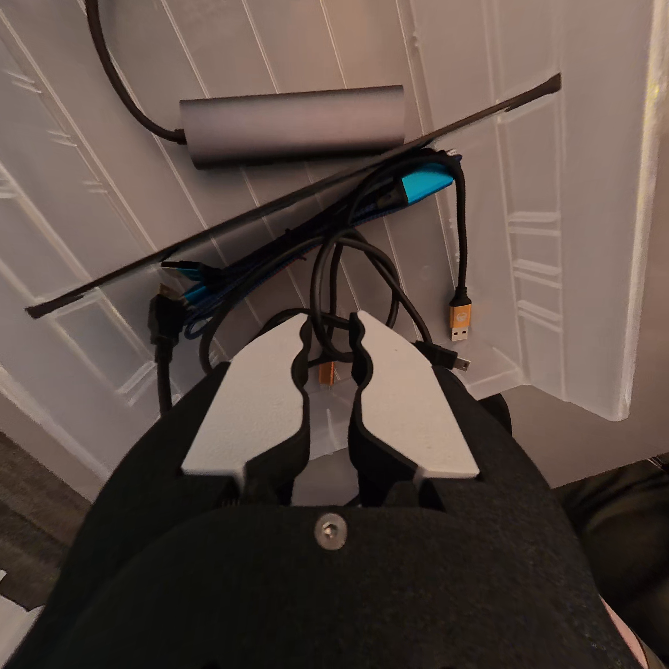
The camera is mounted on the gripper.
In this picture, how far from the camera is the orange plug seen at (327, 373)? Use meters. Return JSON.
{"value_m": 0.214}
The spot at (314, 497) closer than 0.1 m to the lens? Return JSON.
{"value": false}
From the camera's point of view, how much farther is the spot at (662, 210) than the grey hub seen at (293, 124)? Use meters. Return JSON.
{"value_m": 0.051}
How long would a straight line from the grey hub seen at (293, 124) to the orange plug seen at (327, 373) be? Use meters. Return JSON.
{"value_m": 0.154}
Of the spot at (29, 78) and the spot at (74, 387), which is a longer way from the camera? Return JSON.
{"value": "spot at (29, 78)"}
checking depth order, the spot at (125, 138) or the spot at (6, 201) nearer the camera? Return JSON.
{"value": "spot at (6, 201)"}
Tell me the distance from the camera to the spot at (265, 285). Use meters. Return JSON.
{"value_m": 0.188}
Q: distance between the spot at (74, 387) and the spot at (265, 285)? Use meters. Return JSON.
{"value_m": 0.110}
